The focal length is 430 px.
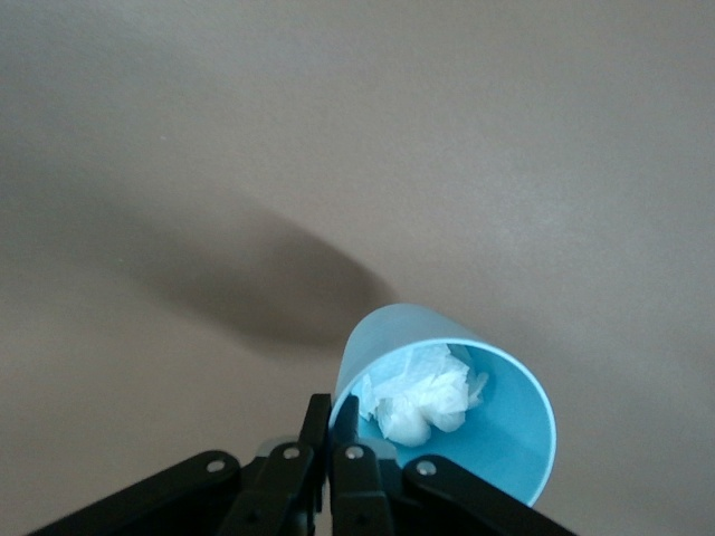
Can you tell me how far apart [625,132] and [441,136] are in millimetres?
105

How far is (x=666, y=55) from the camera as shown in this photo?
0.230 meters

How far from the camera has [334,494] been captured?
94 mm

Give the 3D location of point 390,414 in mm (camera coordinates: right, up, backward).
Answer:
(12, -60, -182)

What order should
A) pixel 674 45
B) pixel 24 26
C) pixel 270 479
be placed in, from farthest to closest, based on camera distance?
pixel 674 45
pixel 24 26
pixel 270 479

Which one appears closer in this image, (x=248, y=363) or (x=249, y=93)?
(x=249, y=93)

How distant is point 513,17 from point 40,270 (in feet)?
0.905

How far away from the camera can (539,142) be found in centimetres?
23.5

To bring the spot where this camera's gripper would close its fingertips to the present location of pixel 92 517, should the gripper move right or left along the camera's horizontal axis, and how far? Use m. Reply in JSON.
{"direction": "left", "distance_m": 0.047}

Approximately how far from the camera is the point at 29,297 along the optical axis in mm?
229

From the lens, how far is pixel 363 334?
0.604 feet

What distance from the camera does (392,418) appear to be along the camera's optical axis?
0.597 feet

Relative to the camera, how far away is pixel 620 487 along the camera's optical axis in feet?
1.042

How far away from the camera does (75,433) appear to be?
0.254m

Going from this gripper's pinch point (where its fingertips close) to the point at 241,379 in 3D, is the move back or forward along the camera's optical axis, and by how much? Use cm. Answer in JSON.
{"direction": "forward", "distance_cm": 9.2}

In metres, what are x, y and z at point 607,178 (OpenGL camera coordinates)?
(0.141, 0.054, -0.246)

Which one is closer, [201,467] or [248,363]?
[201,467]

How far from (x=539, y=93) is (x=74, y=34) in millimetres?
228

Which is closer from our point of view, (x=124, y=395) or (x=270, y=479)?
(x=270, y=479)

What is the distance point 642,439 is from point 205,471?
32.0 cm

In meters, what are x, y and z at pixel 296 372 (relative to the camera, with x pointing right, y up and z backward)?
(-0.039, -0.060, -0.259)

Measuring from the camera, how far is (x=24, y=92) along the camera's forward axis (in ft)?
0.659

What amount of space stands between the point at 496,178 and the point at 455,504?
7.25 inches

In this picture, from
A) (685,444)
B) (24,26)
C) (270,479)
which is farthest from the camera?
(685,444)

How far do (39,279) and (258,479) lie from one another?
0.198 meters

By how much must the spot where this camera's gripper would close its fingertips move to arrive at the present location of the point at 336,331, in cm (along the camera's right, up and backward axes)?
(-0.4, 2.8, -9.0)

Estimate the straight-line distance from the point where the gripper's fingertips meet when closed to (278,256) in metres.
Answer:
0.108
